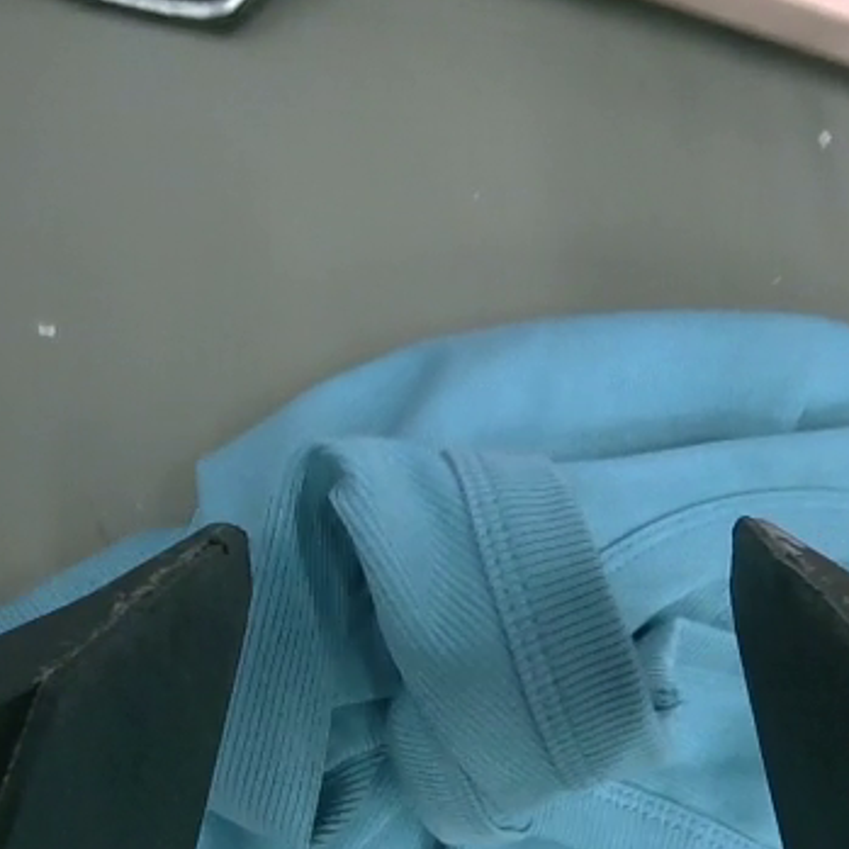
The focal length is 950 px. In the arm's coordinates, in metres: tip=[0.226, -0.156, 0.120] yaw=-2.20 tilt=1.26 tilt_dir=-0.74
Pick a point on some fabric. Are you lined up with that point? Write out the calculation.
Fabric: at (492, 731)
Going straight down, the gripper lands at: (474, 553)
Error right in the picture ≈ 0.006 m
Error up in the picture ≈ -0.027 m
Picture right, in the arm's axes = (cos(yaw), sin(yaw)) = (cos(-2.20), sin(-2.20)) = (-0.589, -0.808)
Picture up, in the arm's axes = (-sin(yaw), cos(yaw)) = (0.808, -0.589)
Move = error right * picture right + error up * picture up = 0.006 * (-0.589, -0.808) + (-0.027) * (0.808, -0.589) = (-0.025, 0.011) m
Goal = tip + move = (0.226, -0.156) + (-0.025, 0.011) = (0.201, -0.145) m
Length of the move = sqrt((-0.025)^2 + 0.011^2) = 0.027 m
Lined up (within 0.02 m)? 0.027 >= 0.02, so no
